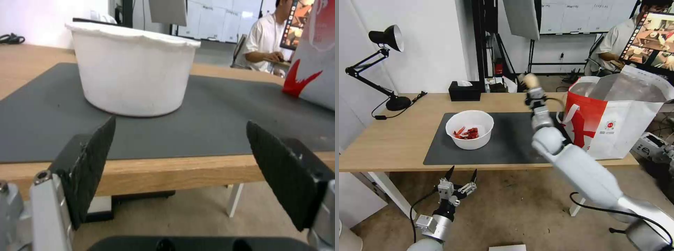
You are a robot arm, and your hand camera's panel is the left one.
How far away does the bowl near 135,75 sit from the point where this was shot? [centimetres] 26 centimetres.
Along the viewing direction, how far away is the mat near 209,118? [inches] 14 inches.
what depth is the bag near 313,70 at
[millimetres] 480 millimetres.
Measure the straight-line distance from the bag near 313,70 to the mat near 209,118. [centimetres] 38 centimetres.
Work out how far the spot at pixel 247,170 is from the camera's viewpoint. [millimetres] 248 millimetres.
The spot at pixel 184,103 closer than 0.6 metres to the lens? Yes.
